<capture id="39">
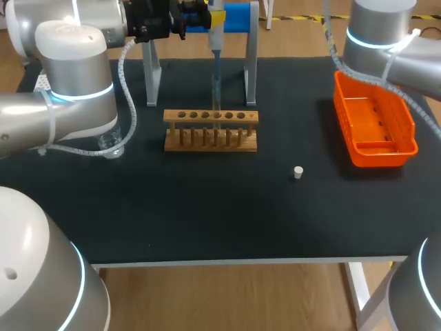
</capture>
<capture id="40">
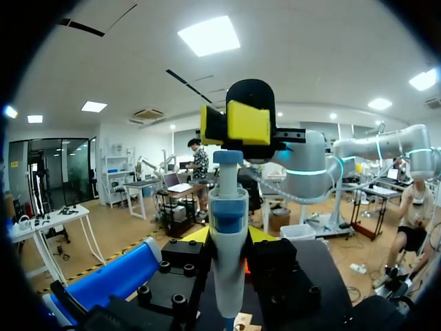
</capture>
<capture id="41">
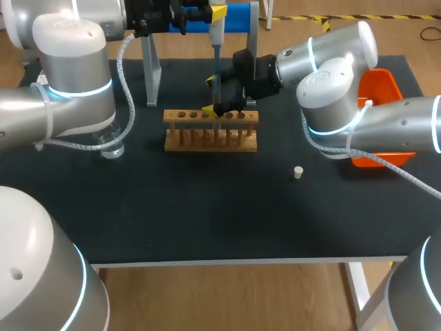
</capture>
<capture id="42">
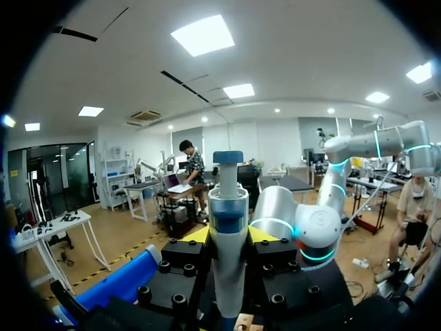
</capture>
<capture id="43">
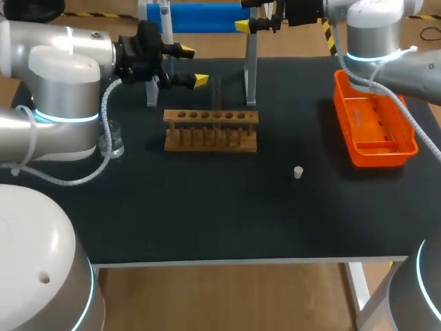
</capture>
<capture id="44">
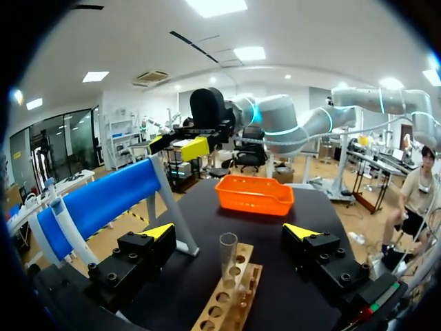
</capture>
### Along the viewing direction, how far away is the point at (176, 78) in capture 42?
6.6 ft.

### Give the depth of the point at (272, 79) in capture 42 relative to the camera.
7.6 ft.

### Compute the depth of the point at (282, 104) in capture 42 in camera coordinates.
11.3 ft.

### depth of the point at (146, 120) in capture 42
12.4 ft.

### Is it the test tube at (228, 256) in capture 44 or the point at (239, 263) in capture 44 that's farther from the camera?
The point at (239, 263) in capture 44.

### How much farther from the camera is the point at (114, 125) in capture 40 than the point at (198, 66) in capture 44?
1.6 ft.

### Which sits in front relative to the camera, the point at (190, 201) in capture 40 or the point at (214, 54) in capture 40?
The point at (214, 54) in capture 40.

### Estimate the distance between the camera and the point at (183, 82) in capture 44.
13.2 ft.

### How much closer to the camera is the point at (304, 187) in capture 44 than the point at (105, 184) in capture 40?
5.0 ft.

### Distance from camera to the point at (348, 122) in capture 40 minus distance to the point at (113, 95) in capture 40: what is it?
6.2 ft.

